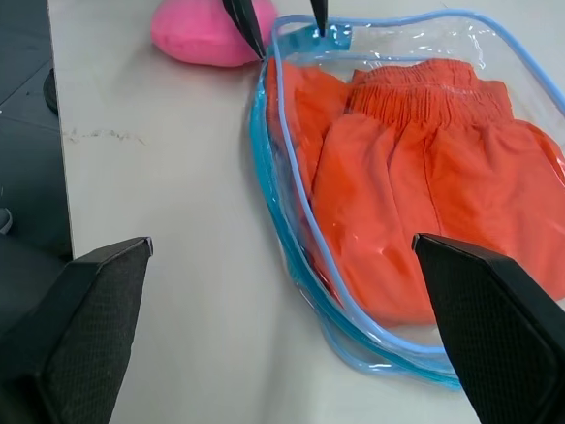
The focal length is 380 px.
Point (245, 97) and point (124, 154): distance? In centimetres, please.
=> 9.8
Is it the case that point (269, 64) lies farther from the camera than point (354, 64)? Yes or no?
=> no
I need the actual distance from point (143, 244) to point (542, 234), not the on-screen one. In centimetres, please.
=> 22.0
Is it point (55, 50) or point (542, 234) that's closer to the camera?
=> point (542, 234)
what is distance of point (124, 154) to the camera
In centimetres, please.
=> 24.5
Please tell me the depth of point (143, 244) as seen from the camera. In centimetres, please.
=> 9.7
Judge whether point (245, 97) lies more than 14 cm away from the camera. Yes or no?
=> yes
